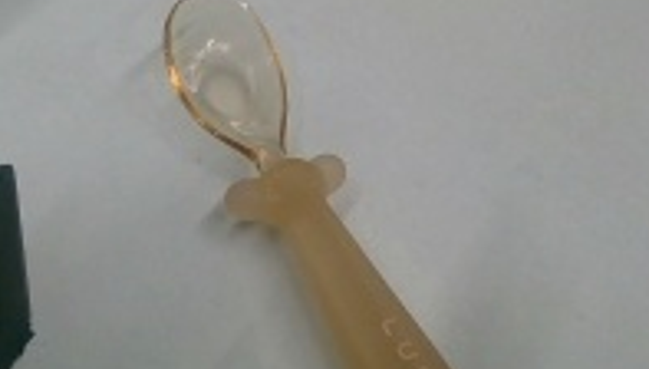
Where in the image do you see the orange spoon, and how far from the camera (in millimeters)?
(321, 228), 147 millimeters

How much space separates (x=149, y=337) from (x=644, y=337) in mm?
102

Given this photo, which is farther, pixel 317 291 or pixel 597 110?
pixel 597 110

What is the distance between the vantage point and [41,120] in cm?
16.7

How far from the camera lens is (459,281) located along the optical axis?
15.6 cm

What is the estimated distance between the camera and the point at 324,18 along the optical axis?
0.657 feet

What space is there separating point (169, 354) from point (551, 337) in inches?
3.05

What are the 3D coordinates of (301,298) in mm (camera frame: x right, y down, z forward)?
(-5, 23, 149)

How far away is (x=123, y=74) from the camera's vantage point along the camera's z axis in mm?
179

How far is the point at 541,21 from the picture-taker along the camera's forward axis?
8.31 inches

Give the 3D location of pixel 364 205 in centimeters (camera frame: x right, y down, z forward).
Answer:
(0.9, 0.5, 16.5)

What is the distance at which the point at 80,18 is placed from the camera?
0.19 meters

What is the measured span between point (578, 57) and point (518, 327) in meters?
0.09

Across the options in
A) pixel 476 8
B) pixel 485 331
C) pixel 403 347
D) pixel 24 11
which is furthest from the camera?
pixel 476 8

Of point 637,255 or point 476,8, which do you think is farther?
point 476,8

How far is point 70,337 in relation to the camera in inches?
5.40

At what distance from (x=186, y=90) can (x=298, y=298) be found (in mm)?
60

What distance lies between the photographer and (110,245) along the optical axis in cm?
15.0
